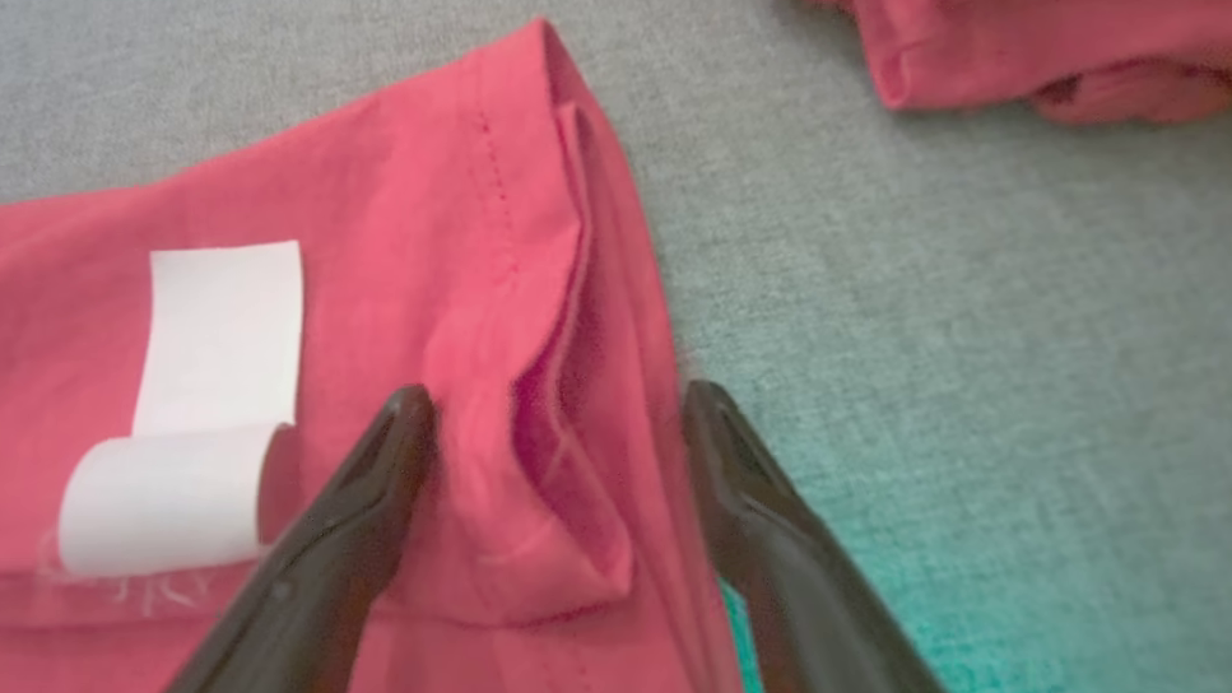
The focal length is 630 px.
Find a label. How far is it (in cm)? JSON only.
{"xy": [222, 340], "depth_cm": 11.2}
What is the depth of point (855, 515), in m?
0.09
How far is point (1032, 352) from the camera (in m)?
0.10
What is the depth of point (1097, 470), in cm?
8.9
